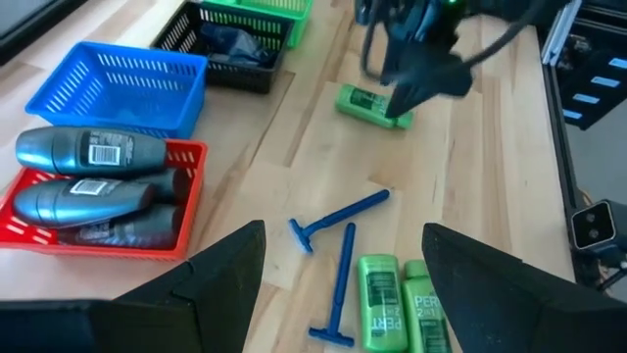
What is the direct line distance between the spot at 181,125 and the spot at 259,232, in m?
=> about 0.274 m
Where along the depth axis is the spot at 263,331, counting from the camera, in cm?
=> about 27.7 cm
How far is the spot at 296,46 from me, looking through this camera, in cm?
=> about 47.7 cm
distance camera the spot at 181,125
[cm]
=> about 32.9 cm
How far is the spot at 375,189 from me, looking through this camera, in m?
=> about 0.364 m
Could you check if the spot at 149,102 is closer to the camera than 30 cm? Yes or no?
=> no
